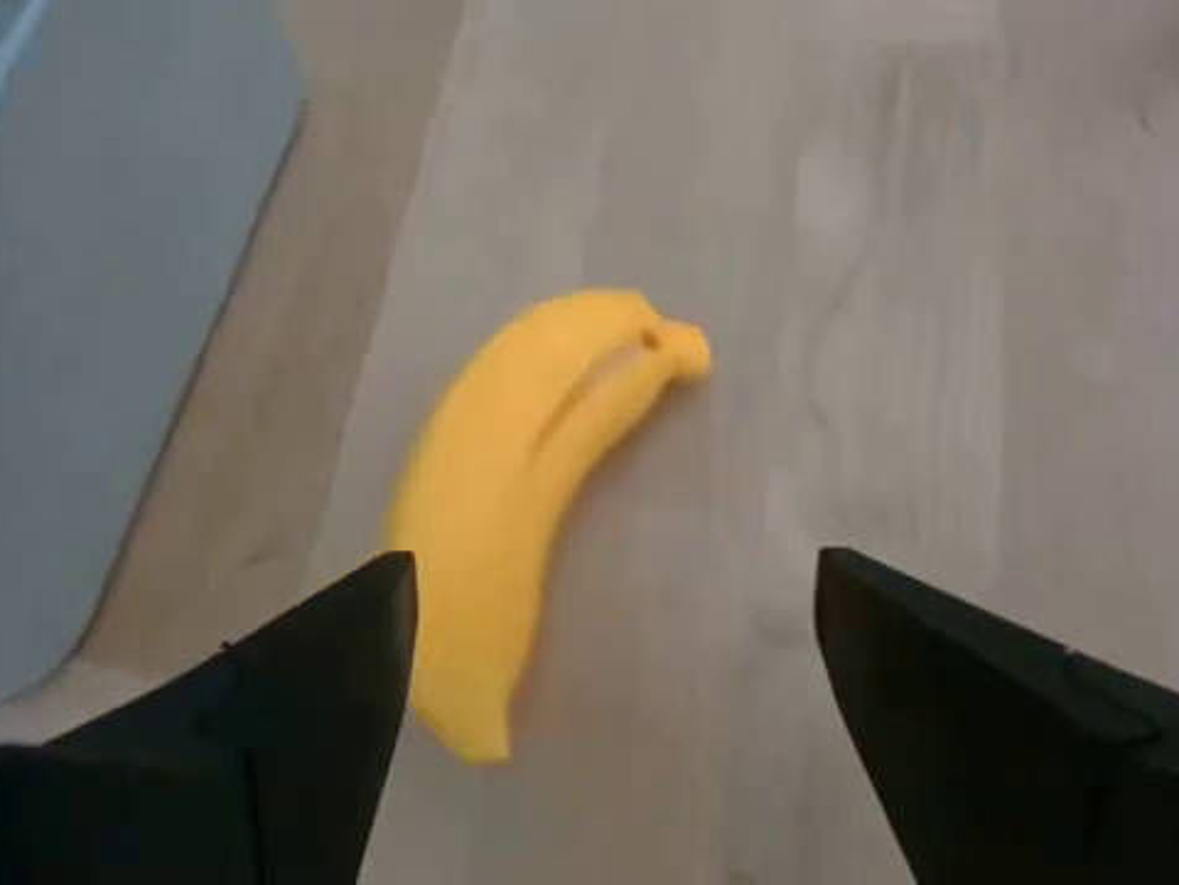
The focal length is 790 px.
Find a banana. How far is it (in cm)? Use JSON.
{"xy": [563, 382], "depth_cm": 16.3}
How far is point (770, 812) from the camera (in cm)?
15.6
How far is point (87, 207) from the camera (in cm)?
15.0
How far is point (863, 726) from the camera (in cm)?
9.0
